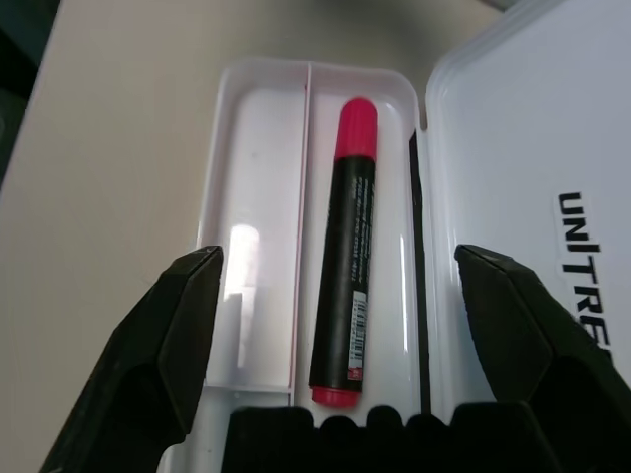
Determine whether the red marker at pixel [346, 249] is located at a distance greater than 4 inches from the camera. Yes
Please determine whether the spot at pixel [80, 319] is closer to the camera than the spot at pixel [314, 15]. Yes
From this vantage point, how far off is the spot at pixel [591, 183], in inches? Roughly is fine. About 5 inches
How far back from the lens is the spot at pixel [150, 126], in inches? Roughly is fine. About 7 inches
